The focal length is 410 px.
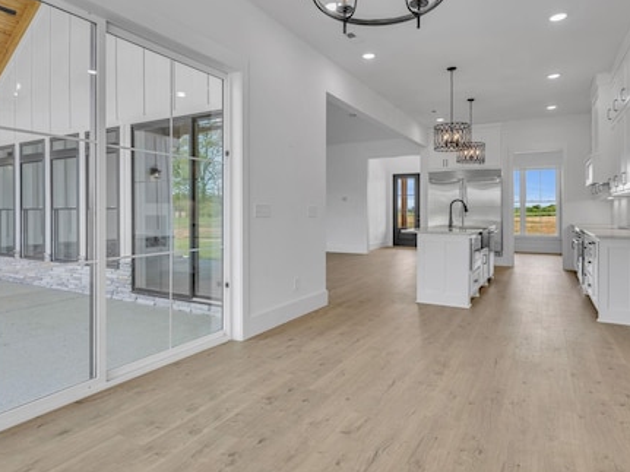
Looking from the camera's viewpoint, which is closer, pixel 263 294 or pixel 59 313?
pixel 59 313

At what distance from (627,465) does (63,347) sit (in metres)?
3.21

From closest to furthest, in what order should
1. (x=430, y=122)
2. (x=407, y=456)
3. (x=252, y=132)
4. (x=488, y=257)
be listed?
(x=407, y=456) → (x=252, y=132) → (x=488, y=257) → (x=430, y=122)

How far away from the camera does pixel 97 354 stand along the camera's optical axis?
8.91 feet

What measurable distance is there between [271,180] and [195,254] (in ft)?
3.43

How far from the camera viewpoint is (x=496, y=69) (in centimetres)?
527

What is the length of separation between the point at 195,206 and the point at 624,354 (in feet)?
12.2

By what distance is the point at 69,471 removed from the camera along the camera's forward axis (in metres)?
1.93

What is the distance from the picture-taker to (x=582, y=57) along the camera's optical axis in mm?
4826

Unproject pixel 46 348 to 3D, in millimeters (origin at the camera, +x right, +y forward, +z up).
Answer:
(-1711, 2747, -711)

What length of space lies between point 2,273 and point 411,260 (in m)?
8.07

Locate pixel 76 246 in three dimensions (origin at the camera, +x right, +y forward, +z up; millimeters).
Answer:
(-1478, 2633, -56)

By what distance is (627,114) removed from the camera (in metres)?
4.19

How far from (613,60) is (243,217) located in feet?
16.3

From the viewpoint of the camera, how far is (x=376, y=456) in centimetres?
198

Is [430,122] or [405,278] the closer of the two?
[405,278]

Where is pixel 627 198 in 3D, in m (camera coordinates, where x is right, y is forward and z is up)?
(4.81, 6.05, 0.59)

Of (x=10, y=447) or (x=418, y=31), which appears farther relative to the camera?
(x=418, y=31)

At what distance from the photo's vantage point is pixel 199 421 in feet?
7.67

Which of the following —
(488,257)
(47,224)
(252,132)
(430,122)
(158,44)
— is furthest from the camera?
(430,122)

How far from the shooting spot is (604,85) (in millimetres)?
5392

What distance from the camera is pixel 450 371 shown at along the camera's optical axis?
2.97 meters

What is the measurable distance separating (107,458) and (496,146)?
8.49 metres
